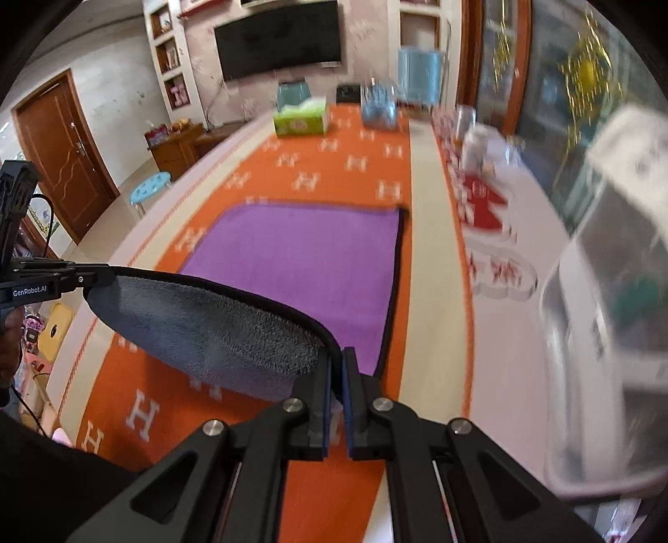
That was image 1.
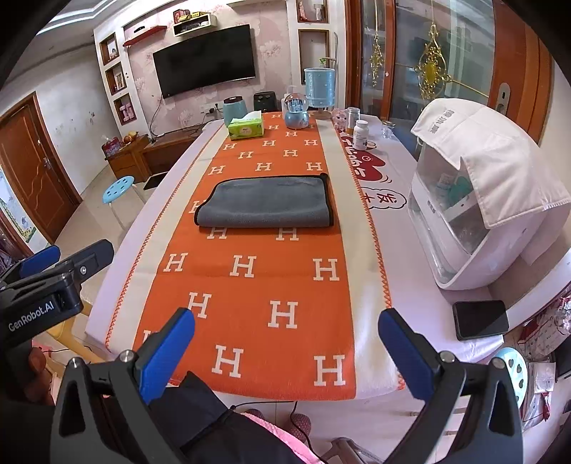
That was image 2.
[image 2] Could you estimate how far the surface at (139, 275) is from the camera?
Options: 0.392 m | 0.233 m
0.392 m
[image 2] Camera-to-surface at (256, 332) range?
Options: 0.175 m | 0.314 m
0.314 m
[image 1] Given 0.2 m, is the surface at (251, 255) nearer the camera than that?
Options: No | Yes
No
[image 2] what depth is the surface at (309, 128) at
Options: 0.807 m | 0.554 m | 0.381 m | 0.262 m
0.807 m
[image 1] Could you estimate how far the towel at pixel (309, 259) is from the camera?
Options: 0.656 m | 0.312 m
0.312 m
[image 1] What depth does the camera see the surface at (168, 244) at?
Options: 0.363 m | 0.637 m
0.363 m
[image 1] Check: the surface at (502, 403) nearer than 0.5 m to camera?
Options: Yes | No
Yes
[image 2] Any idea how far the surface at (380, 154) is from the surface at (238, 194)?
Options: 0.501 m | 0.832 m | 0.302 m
0.501 m
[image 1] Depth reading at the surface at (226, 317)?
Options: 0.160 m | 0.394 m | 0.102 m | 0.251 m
0.160 m
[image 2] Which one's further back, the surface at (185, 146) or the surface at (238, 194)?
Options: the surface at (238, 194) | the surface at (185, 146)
the surface at (185, 146)
